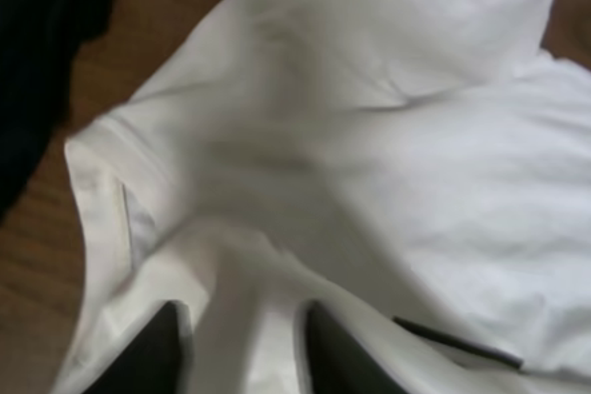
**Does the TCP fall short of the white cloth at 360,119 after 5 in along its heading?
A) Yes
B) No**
A

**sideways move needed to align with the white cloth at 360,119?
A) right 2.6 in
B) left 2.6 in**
A

